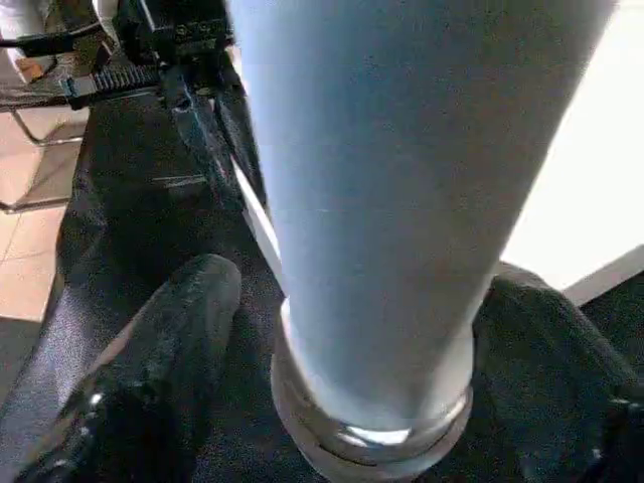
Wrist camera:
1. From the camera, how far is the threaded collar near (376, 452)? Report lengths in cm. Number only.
8.6
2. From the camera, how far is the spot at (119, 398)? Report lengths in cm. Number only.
5.2
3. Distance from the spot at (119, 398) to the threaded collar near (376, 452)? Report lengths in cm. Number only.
5.7
